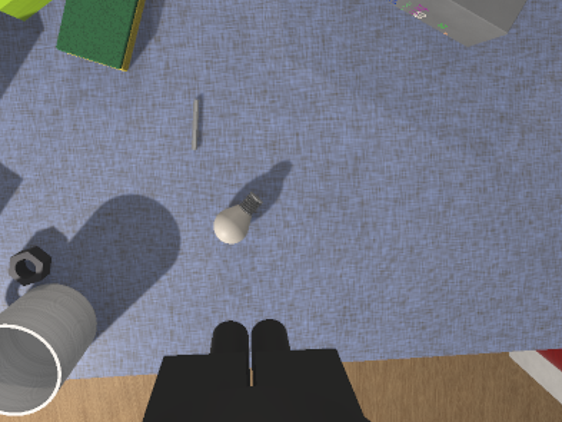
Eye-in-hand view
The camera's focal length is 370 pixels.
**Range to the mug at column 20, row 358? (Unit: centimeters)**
36.8 centimeters

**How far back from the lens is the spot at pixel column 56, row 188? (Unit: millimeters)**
346 millimeters

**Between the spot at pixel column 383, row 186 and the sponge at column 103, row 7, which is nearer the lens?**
The sponge at column 103, row 7

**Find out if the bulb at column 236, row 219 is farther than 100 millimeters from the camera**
Yes

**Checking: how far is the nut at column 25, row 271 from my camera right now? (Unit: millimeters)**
358 millimeters

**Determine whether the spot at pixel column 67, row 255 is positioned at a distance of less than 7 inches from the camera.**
No

